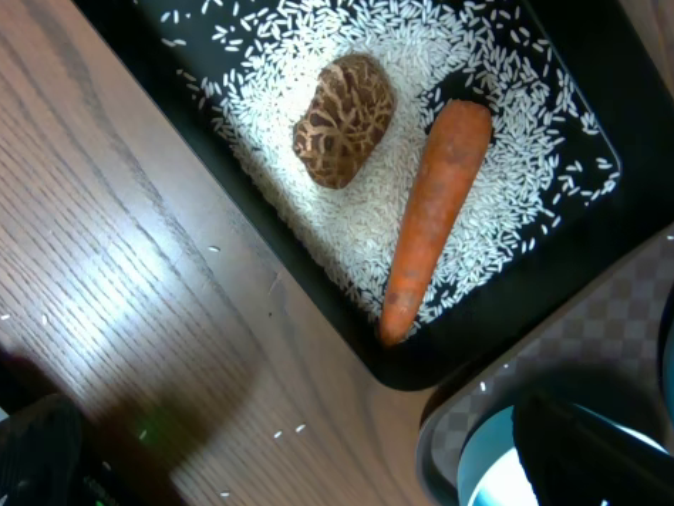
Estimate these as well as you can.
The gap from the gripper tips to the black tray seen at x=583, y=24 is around 22.7 cm.
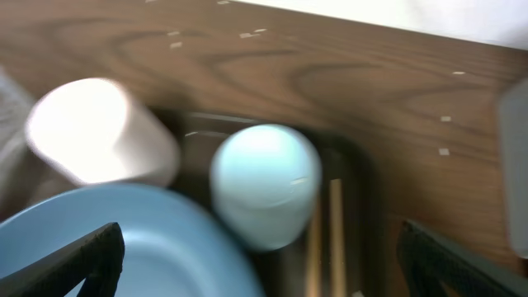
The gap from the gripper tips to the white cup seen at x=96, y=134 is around 12.3 cm.
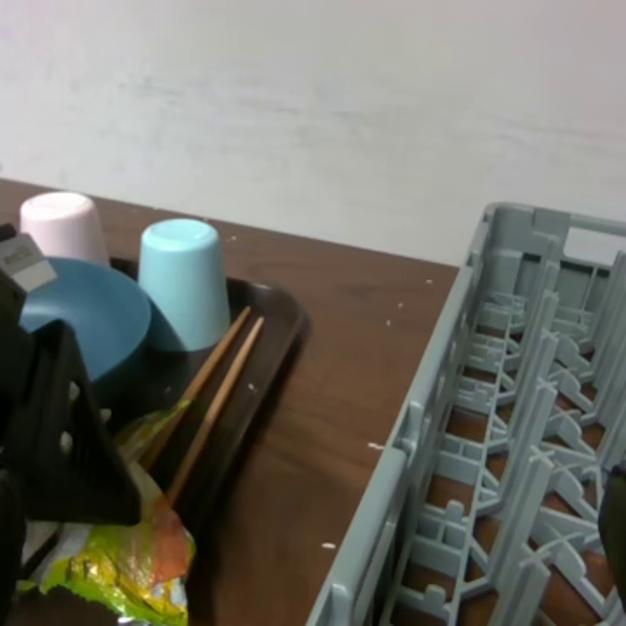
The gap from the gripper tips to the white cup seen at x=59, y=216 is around 41.2 cm.
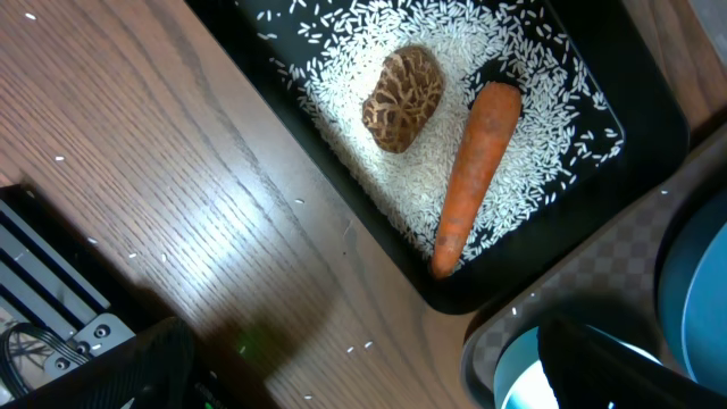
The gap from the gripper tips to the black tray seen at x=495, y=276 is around 17.8 cm.
